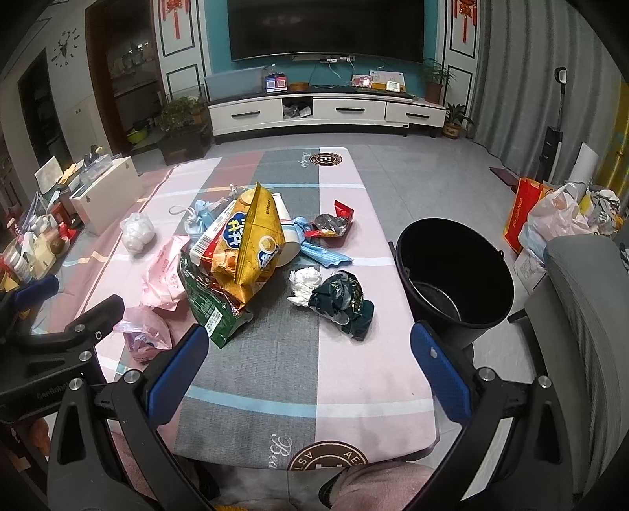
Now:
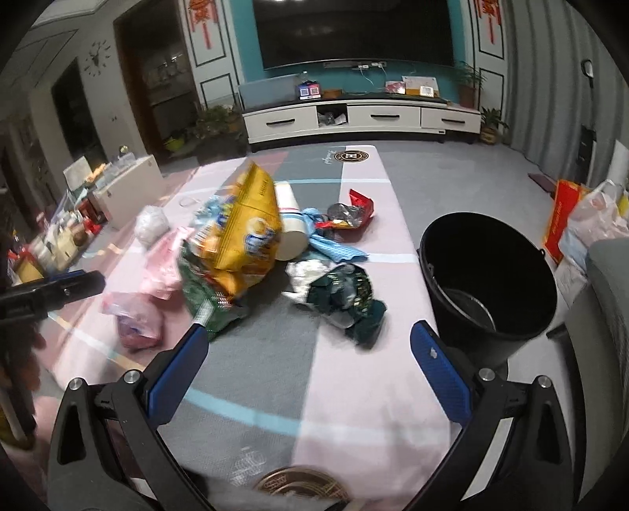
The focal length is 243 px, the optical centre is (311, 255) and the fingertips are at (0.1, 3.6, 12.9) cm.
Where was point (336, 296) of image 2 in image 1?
[337, 301]
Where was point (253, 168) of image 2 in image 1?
[257, 188]
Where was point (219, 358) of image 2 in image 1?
[235, 360]
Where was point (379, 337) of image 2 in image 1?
[370, 331]
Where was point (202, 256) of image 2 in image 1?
[209, 269]
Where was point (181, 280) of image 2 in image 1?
[186, 290]
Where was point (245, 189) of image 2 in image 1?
[254, 209]
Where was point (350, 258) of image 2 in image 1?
[338, 263]
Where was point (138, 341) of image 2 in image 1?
[151, 354]
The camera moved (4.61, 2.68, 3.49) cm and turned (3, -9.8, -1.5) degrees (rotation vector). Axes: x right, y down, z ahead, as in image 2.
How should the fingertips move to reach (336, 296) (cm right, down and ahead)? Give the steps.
Match in image 1: (337, 301)
Lens distortion: small
Corrected for the turn = (337, 301) rotated by (-3, 9.8, 1.5) degrees = (379, 317)
Disparity in x = 379 − 336 = 43 px
Pixels from centre = 379 − 311 = 68 px
Depth = (focal length × move right − pixels from centre × move ahead) / disparity = (243 × 4.61 − 68 × 3.49) / 43 = (1120.23 − 237.32) / 43 = 882.91 / 43 = 20.5 cm
Right of the camera = (x − centre x) × depth / focal length = (336 − 311) × 20.5 / 243 = 2.1 cm
Down from the camera = (y − centre y) × depth / focal length = (296 − 255) × 20.5 / 243 = 3.5 cm
Offset = (right, down, depth) − fingertips = (2.1, 3.5, 20.5) − (0.1, 3.6, 12.9) = (2.0, -0.1, 7.6) cm
If I closed now, would that point be between the fingertips? no
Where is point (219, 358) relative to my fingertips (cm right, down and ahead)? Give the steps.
Match in image 1: (235, 360)
Lens distortion: noticeable, but triangulation still works here
Corrected for the turn = (235, 360) rotated by (-3, 9.8, 1.5) degrees = (275, 370)
Disparity in x = 275 − 219 = 56 px
Pixels from centre = 275 − 311 = -36 px
Depth = (focal length × move right − pixels from centre × move ahead) / disparity = (243 × 4.61 − (-36) × 3.49) / 56 = (1120.23 − (-125.64)) / 56 = 1245.87 / 56 = 22.2 cm
Right of the camera ≈ -9.5 cm
Down from the camera ≈ 10.7 cm
Offset = (right, down, depth) − fingertips = (-9.5, 10.7, 22.2) − (0.1, 3.6, 12.9) = (-9.6, 7.1, 9.3) cm
If I closed now, would that point be between the fingertips? no
